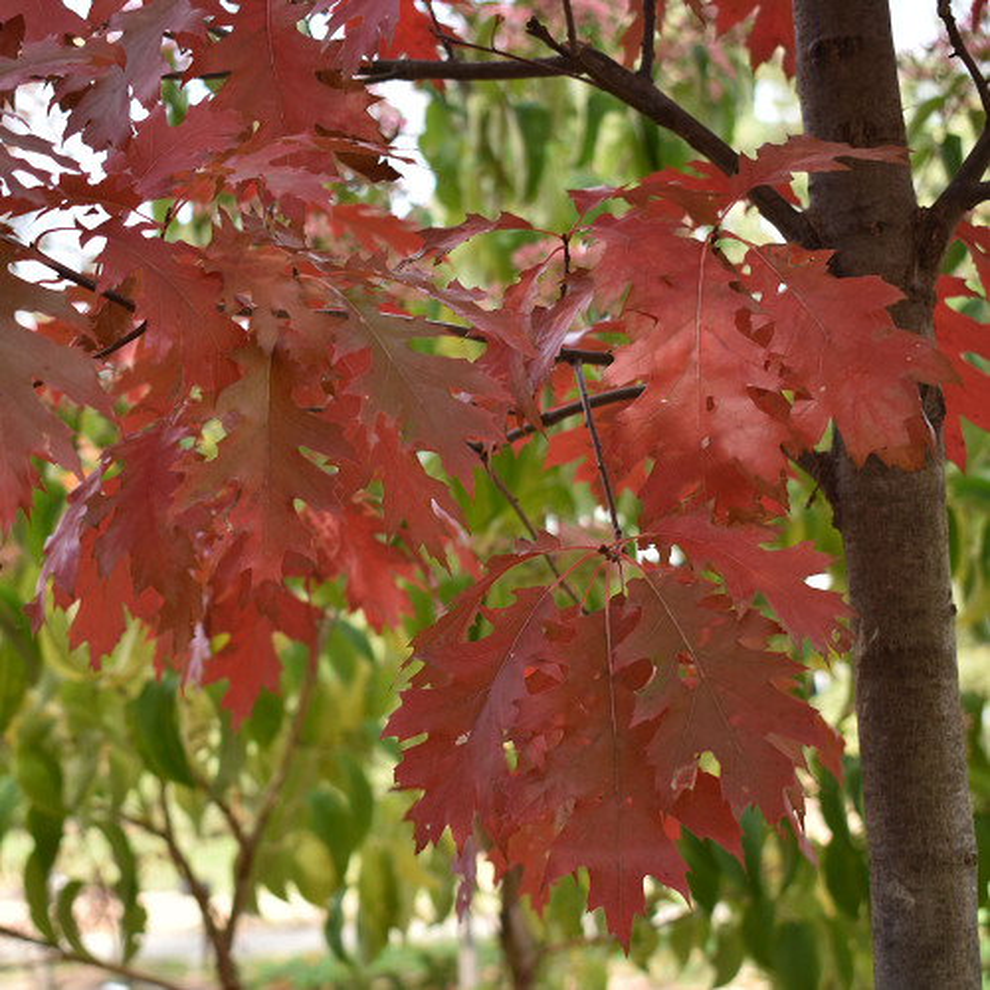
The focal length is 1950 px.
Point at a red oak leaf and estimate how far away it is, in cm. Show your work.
Pixel: (719, 695)
Opposite edges: (644, 573), (792, 818)
Apparent size = √((792 − 644)² + (818 − 573)²) = 286 px
Actual size ≈ 14.7 cm
Depth = focal length × actual size / apparent size = 1950 × 14.7 / 286 = 100.2 cm
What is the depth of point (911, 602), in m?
1.202
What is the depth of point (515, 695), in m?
1.019
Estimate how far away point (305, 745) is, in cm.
216.7
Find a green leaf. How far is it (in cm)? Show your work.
Pixel: (125, 890)
Opposite edges: (115, 822), (135, 953)
Apparent size = √((135 − 115)² + (953 − 822)²) = 133 px
Actual size ≈ 14.2 cm
Depth = focal length × actual size / apparent size = 1950 × 14.2 / 133 = 208.2 cm
